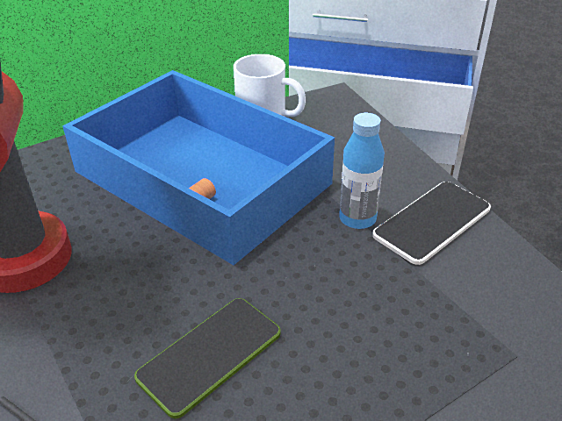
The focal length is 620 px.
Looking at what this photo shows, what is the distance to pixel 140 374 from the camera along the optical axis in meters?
0.598

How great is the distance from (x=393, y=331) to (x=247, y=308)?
6.17 inches

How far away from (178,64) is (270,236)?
54.8 centimetres

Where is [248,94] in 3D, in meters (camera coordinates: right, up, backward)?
(-0.047, 0.170, -0.902)

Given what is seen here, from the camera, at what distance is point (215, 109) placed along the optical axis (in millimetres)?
906

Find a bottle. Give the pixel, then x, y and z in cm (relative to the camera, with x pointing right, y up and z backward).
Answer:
[362,173], at (9.4, 4.3, -71.5)

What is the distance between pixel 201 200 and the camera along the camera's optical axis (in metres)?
0.697

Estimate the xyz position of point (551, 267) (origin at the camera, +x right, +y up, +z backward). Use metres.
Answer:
(0.314, -0.067, -0.717)

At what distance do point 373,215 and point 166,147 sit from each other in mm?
331

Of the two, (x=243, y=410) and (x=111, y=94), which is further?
(x=111, y=94)

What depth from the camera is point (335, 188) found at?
0.836 metres

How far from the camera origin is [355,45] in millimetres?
1802

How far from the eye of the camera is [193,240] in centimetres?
75.3

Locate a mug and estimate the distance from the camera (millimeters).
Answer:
(265, 86), 891 millimeters

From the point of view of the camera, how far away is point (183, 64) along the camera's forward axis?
1.178m

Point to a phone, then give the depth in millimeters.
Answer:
(431,222), 766 millimeters

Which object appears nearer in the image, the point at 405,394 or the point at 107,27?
the point at 405,394

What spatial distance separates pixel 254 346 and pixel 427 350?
0.577 ft

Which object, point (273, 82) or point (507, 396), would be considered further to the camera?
point (273, 82)

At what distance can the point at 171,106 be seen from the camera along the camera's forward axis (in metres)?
0.956
